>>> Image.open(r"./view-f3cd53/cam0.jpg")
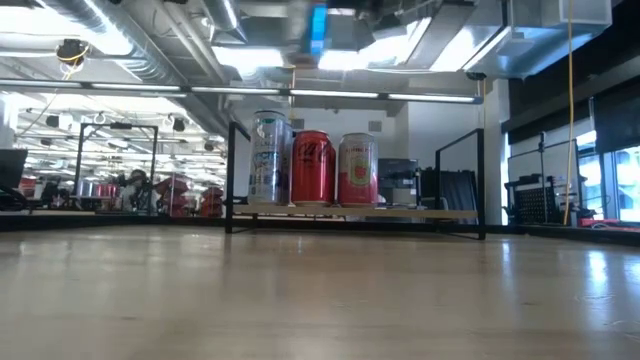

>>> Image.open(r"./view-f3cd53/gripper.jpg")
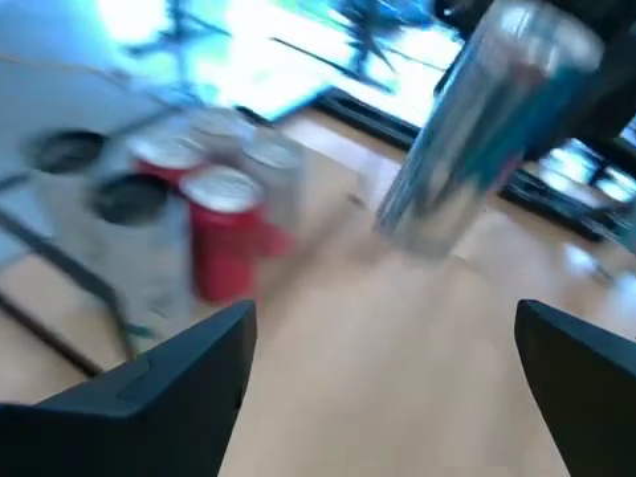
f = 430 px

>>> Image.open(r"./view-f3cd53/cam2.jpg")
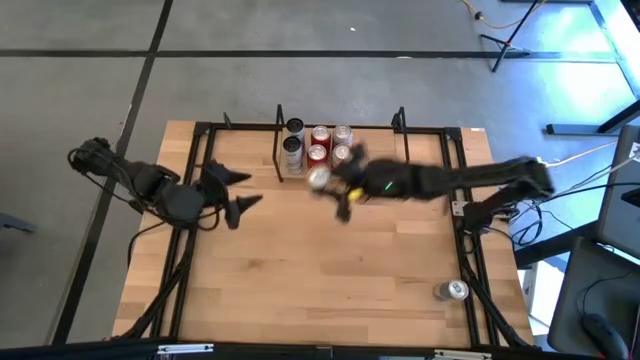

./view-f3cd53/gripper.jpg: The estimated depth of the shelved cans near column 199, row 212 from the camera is 0.335 m.
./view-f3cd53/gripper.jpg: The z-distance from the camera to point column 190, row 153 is 0.377 m.
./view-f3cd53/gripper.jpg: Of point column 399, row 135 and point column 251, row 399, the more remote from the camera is point column 399, row 135.
